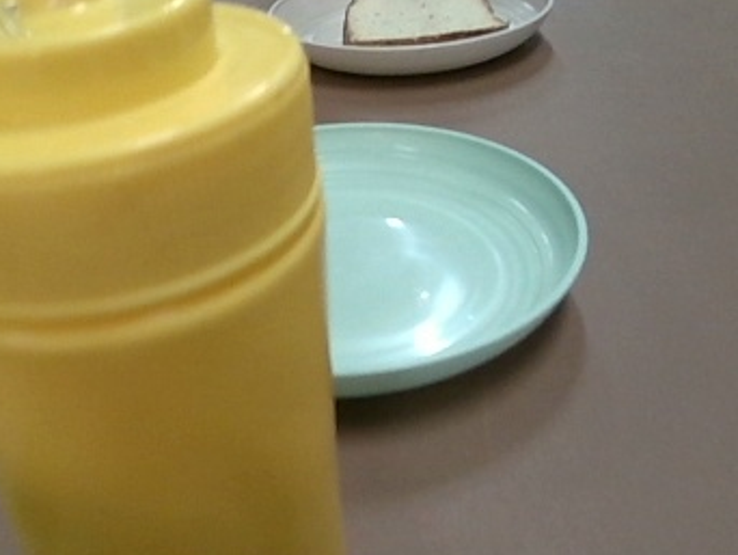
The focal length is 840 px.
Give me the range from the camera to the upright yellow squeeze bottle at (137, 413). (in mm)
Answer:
104 mm
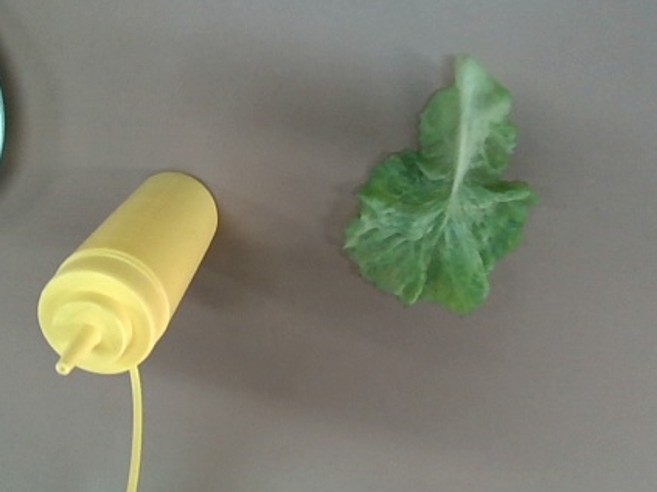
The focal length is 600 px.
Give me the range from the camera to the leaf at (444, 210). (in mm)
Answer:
411 mm
